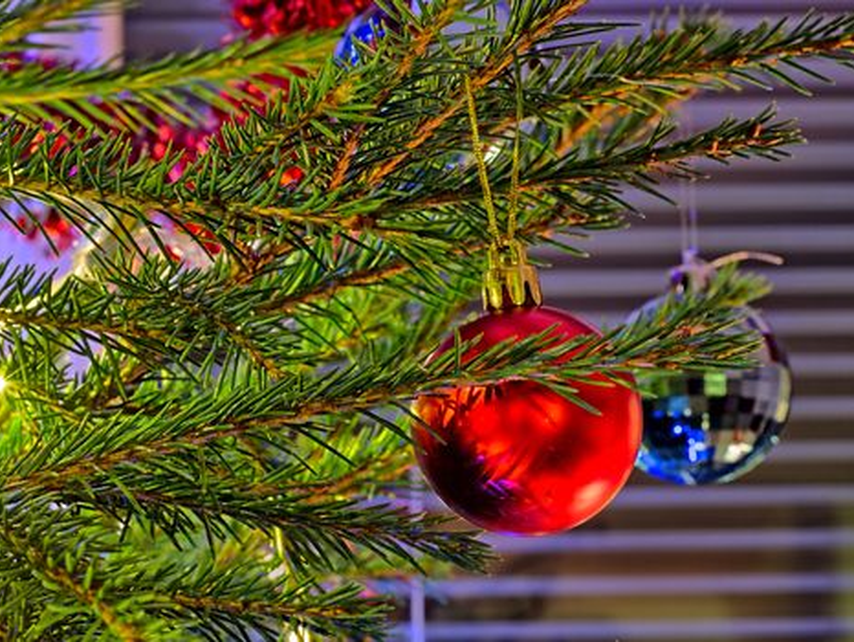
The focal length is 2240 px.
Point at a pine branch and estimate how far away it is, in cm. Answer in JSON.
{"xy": [382, 389], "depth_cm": 52.0}
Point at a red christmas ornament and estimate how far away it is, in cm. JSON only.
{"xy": [526, 437], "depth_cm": 58.1}
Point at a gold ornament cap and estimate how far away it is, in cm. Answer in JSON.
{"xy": [510, 279], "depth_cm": 61.2}
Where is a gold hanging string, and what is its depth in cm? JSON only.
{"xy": [504, 252], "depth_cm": 61.1}
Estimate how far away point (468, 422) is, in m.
0.586
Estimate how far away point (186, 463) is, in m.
0.563
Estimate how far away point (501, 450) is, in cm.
58.3
